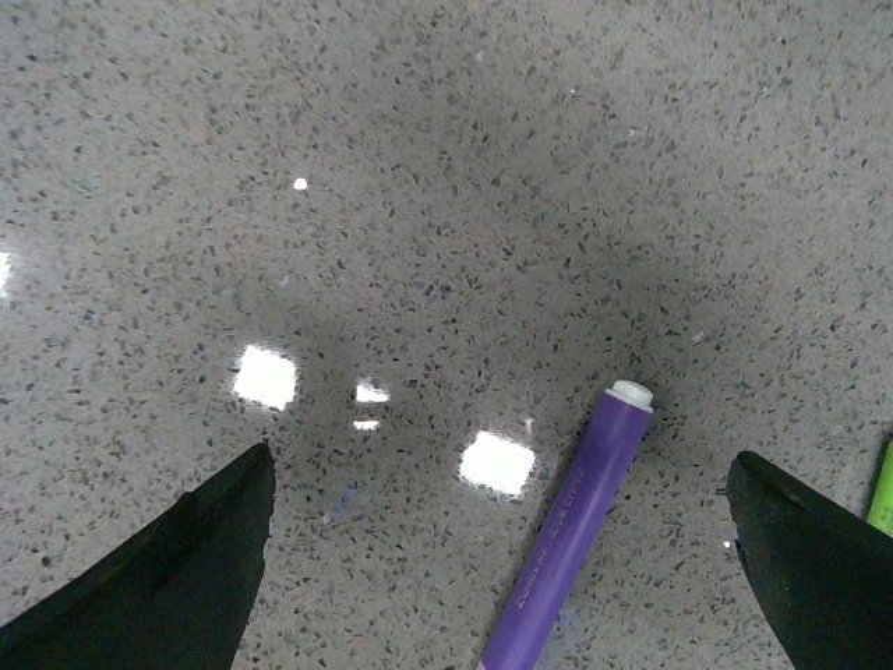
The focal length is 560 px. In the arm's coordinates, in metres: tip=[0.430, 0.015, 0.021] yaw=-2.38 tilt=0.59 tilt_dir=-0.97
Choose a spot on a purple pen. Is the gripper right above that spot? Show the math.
Purple pen: pixel (621, 418)
Where the gripper would land: (449, 427)
Error right in the image ≈ 0.047 m
Error up in the image ≈ 0.003 m
Image right, in the arm's axes = (cos(yaw), sin(yaw)) = (cos(-2.38), sin(-2.38)) = (-0.724, -0.690)
Image up, in the arm's axes = (-sin(yaw), cos(yaw)) = (0.690, -0.724)
Move = error right * image right + error up * image up = 0.047 * (-0.724, -0.690) + 0.003 * (0.690, -0.724) = (-0.032, -0.035) m
Target = tip + move = (0.430, 0.015) + (-0.032, -0.035) = (0.398, -0.020) m
Distance to move = sqrt((-0.032)^2 + (-0.035)^2) = 0.047 m
Lined up (within 0.02 m)? 0.047 >= 0.02, so no
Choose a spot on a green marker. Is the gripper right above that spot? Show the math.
Green marker: pixel (882, 503)
Where the gripper would land: (449, 427)
Error right in the image ≈ 0.136 m
Error up in the image ≈ -0.022 m
Image right, in the arm's axes = (cos(yaw), sin(yaw)) = (cos(-2.38), sin(-2.38)) = (-0.724, -0.690)
Image up, in the arm's axes = (-sin(yaw), cos(yaw)) = (0.690, -0.724)
Move = error right * image right + error up * image up = 0.136 * (-0.724, -0.690) + (-0.022) * (0.690, -0.724) = (-0.114, -0.078) m
Target = tip + move = (0.430, 0.015) + (-0.114, -0.078) = (0.316, -0.063) m
Distance to move = sqrt((-0.114)^2 + (-0.078)^2) = 0.138 m
Lined up (within 0.02 m)? 0.138 >= 0.02, so no
